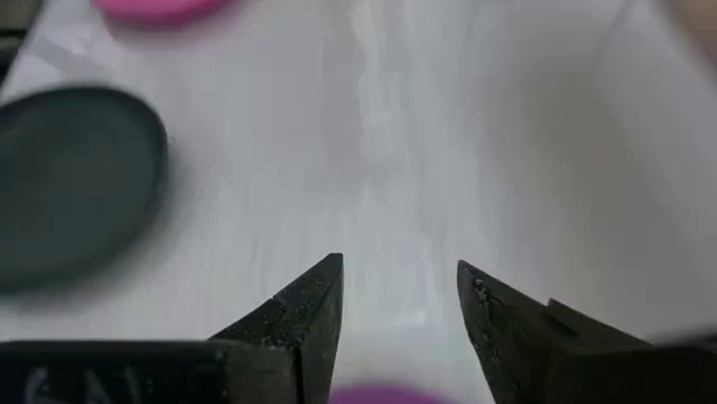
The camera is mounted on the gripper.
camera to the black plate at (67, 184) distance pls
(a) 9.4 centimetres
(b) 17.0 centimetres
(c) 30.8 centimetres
(c) 30.8 centimetres

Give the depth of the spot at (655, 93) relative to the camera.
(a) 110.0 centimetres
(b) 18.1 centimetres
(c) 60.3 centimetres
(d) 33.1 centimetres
(d) 33.1 centimetres

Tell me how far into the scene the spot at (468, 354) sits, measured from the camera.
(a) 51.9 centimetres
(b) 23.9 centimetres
(b) 23.9 centimetres

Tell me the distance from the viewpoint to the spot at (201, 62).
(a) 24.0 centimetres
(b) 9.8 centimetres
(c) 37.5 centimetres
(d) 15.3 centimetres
(c) 37.5 centimetres

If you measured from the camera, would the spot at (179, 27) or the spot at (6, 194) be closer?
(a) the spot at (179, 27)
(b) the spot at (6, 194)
(b) the spot at (6, 194)

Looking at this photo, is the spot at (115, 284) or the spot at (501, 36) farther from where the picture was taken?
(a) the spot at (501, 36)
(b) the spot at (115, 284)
(a) the spot at (501, 36)

